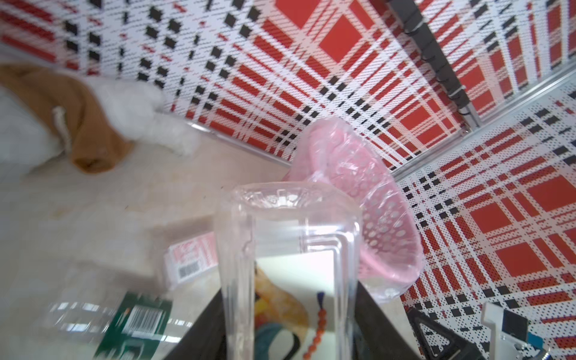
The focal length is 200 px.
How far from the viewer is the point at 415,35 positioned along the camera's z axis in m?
0.39

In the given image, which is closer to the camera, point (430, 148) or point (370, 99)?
point (370, 99)

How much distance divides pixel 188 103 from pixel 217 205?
0.26 meters

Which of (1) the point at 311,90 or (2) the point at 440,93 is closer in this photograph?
(1) the point at 311,90

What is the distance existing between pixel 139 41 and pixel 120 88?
0.14m

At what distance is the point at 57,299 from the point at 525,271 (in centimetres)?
92.4

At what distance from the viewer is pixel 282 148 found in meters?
0.68

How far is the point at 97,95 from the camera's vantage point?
29.0cm

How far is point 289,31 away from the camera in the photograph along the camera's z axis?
40.6 cm

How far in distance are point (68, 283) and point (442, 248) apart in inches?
34.90

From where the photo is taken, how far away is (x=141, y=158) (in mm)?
380

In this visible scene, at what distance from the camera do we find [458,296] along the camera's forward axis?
606 millimetres

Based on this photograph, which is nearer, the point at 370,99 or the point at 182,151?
the point at 182,151

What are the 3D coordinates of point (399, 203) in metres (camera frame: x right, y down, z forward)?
(0.219, 0.048, 0.407)

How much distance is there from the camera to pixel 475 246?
60.3 cm

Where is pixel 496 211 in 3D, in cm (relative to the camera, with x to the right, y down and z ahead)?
(59.9, 9.0, 58.9)

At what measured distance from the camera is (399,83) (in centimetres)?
52.6
